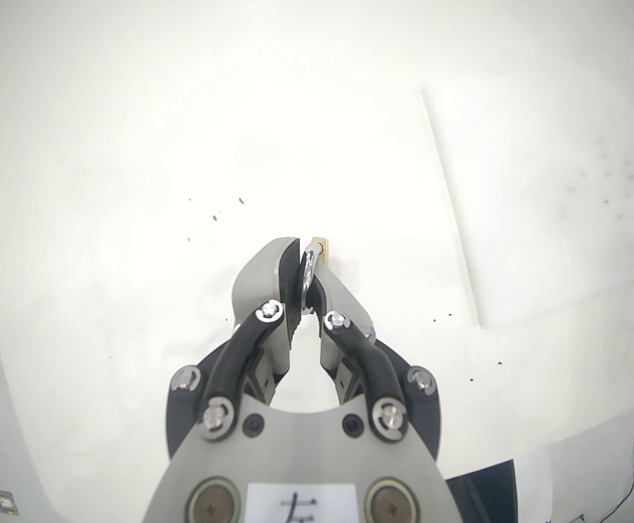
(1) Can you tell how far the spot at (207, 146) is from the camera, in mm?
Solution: 176 mm
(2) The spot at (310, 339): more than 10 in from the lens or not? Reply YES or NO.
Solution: NO
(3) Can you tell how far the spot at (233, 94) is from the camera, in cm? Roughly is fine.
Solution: 17 cm
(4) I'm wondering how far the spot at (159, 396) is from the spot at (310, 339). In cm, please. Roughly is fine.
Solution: 13 cm
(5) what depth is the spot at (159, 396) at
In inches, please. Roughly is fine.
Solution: 7 in
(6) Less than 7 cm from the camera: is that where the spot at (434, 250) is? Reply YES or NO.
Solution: NO
